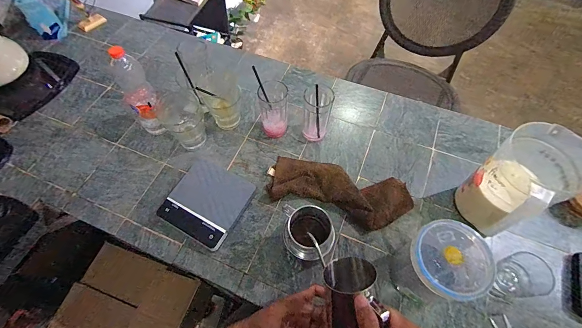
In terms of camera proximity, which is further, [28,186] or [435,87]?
[435,87]

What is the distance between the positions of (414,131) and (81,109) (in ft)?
3.03

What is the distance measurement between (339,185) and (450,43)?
82.1cm

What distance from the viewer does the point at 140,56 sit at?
0.91m

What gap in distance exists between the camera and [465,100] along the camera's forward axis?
7.507 feet

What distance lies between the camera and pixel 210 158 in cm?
72.3

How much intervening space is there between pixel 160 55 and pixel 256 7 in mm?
1920

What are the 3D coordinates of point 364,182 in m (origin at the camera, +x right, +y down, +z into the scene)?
(0.171, 0.044, 0.687)

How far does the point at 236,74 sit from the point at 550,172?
736 millimetres

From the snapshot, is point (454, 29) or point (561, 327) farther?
point (454, 29)

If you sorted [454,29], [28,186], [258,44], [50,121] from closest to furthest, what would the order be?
[28,186], [50,121], [454,29], [258,44]

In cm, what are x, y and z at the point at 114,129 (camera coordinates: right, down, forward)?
(-47.6, -9.3, 77.1)

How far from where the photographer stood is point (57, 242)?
2.437 ft

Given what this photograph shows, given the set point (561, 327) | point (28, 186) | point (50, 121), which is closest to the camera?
point (561, 327)

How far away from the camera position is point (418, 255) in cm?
46.1

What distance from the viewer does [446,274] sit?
446 mm

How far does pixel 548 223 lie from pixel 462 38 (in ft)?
2.37

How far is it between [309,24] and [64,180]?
2481 mm

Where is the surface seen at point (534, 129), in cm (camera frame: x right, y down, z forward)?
(43.7, -6.3, 53.3)

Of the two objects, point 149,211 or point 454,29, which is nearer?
point 149,211

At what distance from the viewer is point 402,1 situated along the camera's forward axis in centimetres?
109.1

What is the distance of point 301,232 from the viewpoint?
0.55 m

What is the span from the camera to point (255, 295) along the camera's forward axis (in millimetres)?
576
